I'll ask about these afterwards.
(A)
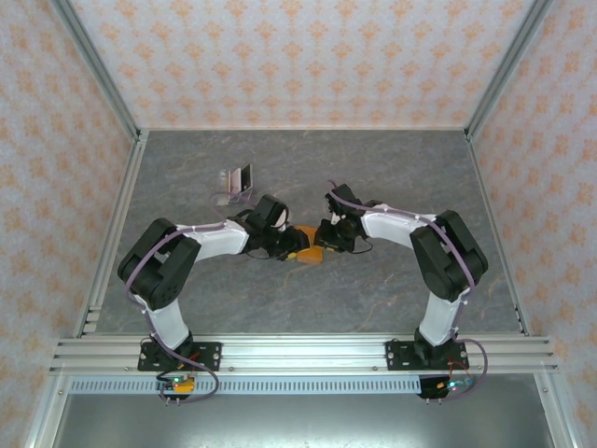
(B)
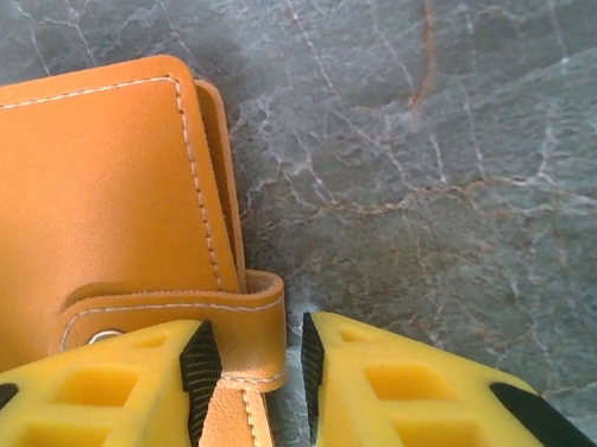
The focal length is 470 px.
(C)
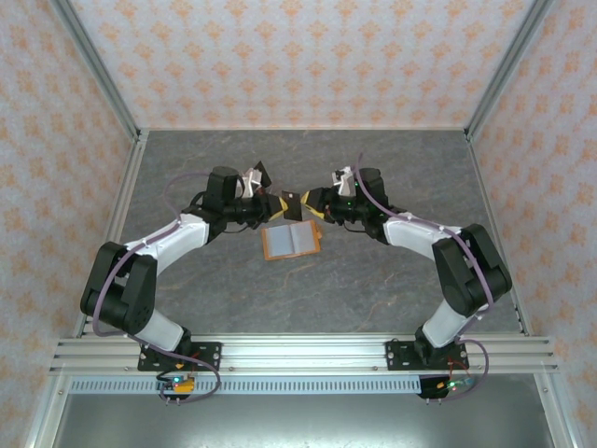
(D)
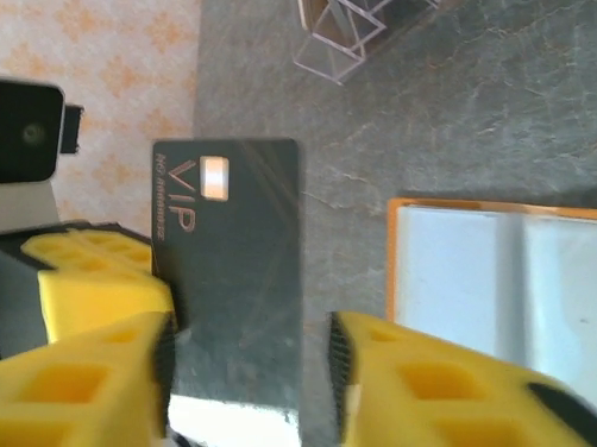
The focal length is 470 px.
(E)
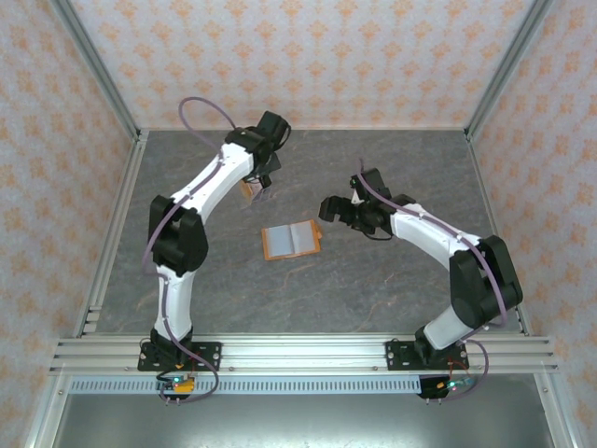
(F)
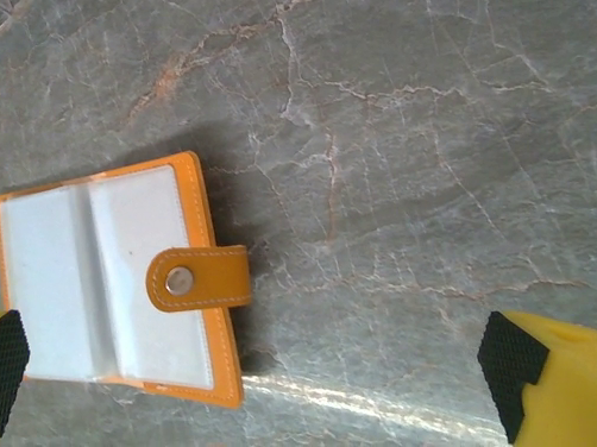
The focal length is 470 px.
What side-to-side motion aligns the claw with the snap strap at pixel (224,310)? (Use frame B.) Left 0.005 m.
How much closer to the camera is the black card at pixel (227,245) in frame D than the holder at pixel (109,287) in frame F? 0.099 m.
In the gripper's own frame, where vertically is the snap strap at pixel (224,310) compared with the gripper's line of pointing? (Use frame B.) Up 0.010 m.
